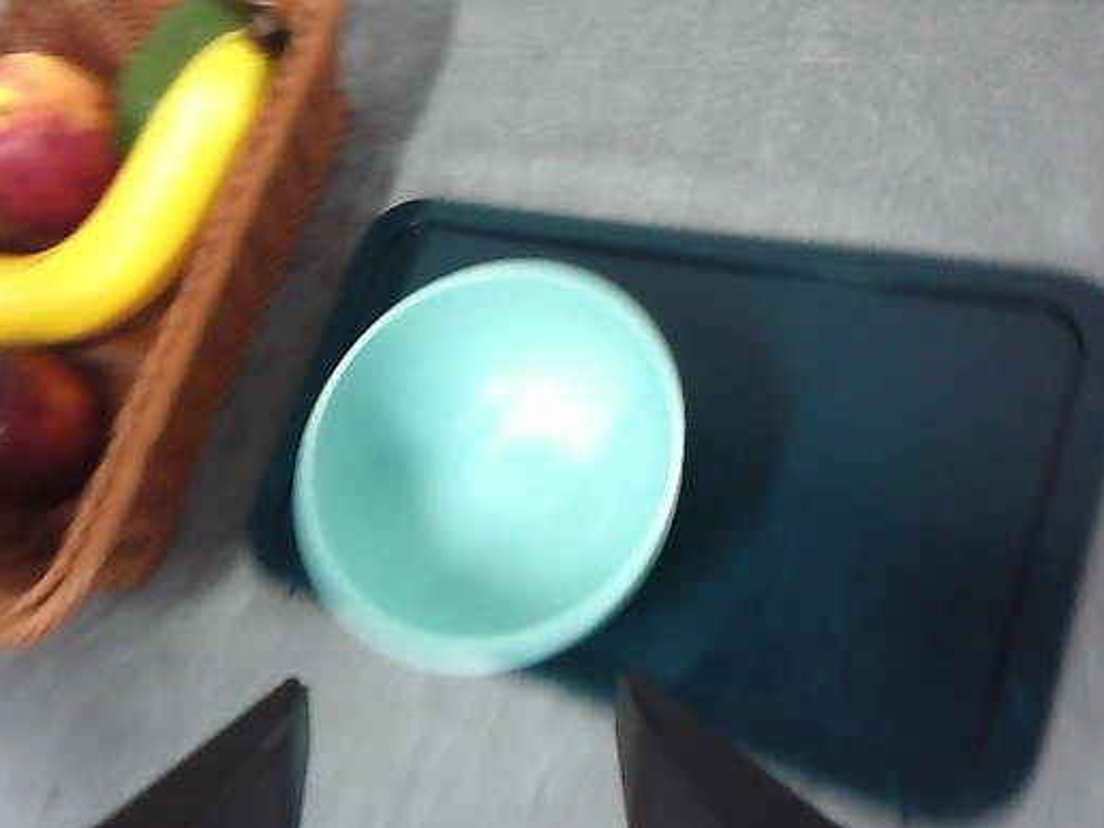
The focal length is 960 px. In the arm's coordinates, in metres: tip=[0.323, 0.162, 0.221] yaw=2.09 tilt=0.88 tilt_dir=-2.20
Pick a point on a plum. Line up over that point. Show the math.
Plum: at (16, 424)
Spot straight below the gripper: (745, 820)
Offset right in the picture ≈ -0.236 m
Offset up in the picture ≈ 0.138 m
Picture right, in the arm's axes = (cos(yaw), sin(yaw)) = (cos(2.09), sin(2.09)) = (-0.496, 0.868)
Picture up, in the arm's axes = (-sin(yaw), cos(yaw)) = (-0.868, -0.496)
Move = offset right × picture right + offset up × picture up = -0.236 × (-0.496, 0.868) + 0.138 × (-0.868, -0.496) = (-0.003, -0.273) m
New position = tip + move = (0.323, 0.162) + (-0.003, -0.273) = (0.320, -0.111) m
Distance to move = √((-0.003)² + (-0.273)²) = 0.273 m
Already lined up (within 0.02 m)? 0.273 ≥ 0.02, so no
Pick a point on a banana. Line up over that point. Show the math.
Banana: at (67, 292)
Spot straight below the gripper: (745, 820)
Offset right in the picture ≈ -0.230 m
Offset up in the picture ≈ 0.200 m
Picture right, in the arm's axes = (cos(yaw), sin(yaw)) = (cos(2.09), sin(2.09)) = (-0.496, 0.868)
Picture up, in the arm's axes = (-sin(yaw), cos(yaw)) = (-0.868, -0.496)
Move = offset right × picture right + offset up × picture up = -0.230 × (-0.496, 0.868) + 0.200 × (-0.868, -0.496) = (-0.060, -0.299) m
New position = tip + move = (0.323, 0.162) + (-0.060, -0.299) = (0.263, -0.137) m
Distance to move = √((-0.060)² + (-0.299)²) = 0.305 m
Already lined up (within 0.02 m)? 0.305 ≥ 0.02, so no
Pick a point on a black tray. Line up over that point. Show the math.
Black tray: at (856, 598)
Spot straight below the gripper: (745, 820)
Offset right in the picture ≈ 0.040 m
Offset up in the picture ≈ 0.060 m
Picture right, in the arm's axes = (cos(yaw), sin(yaw)) = (cos(2.09), sin(2.09)) = (-0.496, 0.868)
Picture up, in the arm's axes = (-sin(yaw), cos(yaw)) = (-0.868, -0.496)
Move = offset right × picture right + offset up × picture up = 0.040 × (-0.496, 0.868) + 0.060 × (-0.868, -0.496) = (-0.072, 0.005) m
New position = tip + move = (0.323, 0.162) + (-0.072, 0.005) = (0.251, 0.167) m
Distance to move = √((-0.072)² + 0.005²) = 0.072 m
Already lined up (within 0.02 m)? 0.072 ≥ 0.02, so no
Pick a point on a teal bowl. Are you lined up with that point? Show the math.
Teal bowl: at (486, 484)
Spot straight below the gripper: (745, 820)
Offset right in the picture ≈ -0.071 m
Offset up in the picture ≈ 0.109 m
Picture right, in the arm's axes = (cos(yaw), sin(yaw)) = (cos(2.09), sin(2.09)) = (-0.496, 0.868)
Picture up, in the arm's axes = (-sin(yaw), cos(yaw)) = (-0.868, -0.496)
Move = offset right × picture right + offset up × picture up = -0.071 × (-0.496, 0.868) + 0.109 × (-0.868, -0.496) = (-0.059, -0.116) m
New position = tip + move = (0.323, 0.162) + (-0.059, -0.116) = (0.264, 0.046) m
Distance to move = √((-0.059)² + (-0.116)²) = 0.130 m
Lined up (within 0.02 m)? 0.130 ≥ 0.02, so no
